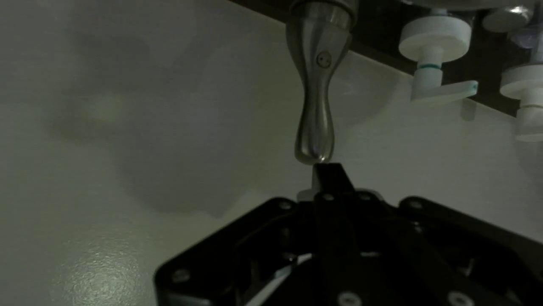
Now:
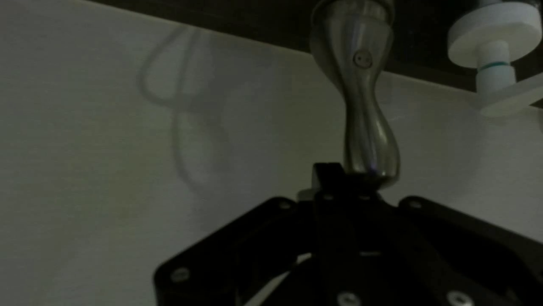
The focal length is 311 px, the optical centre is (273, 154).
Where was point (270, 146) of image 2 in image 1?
[240, 106]
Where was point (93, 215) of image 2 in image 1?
[79, 152]
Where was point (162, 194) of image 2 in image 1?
[142, 139]
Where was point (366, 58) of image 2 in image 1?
[327, 59]
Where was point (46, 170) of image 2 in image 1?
[33, 108]
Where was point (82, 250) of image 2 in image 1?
[70, 181]
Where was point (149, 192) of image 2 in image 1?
[130, 137]
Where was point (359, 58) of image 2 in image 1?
[321, 58]
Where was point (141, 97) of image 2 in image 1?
[123, 48]
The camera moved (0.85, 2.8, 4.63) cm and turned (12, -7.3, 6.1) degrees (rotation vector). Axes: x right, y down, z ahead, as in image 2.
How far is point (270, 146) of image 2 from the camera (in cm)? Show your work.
Match in image 1: (240, 106)
Lens distortion: small
With the camera's turn undone = (240, 106) rotated by (-12, 7.3, -6.1) degrees = (279, 173)
Shift in y = 173 - 146 = 27 px
Pixels from centre = 173 - 154 = 19 px
Depth = (focal length * move down - pixels from centre * move ahead) / shift = (311 * 2.8 - 19 * 4.63) / 27 = (870.8 - 87.97) / 27 = 782.83 / 27 = 29.0 cm
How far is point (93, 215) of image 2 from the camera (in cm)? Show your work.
Match in image 1: (79, 152)
Lens distortion: small
With the camera's turn undone = (79, 152) rotated by (-12, 7.3, -6.1) degrees = (130, 234)
Shift in x = 130 - 93 = 37 px
Pixels from centre = 130 - 273 = -143 px
Depth = (focal length * move right - pixels from centre * move ahead) / shift = (311 * 0.85 - (-143) * 4.63) / 37 = (264.35 - (-662.09)) / 37 = 926.44 / 37 = 25.0 cm
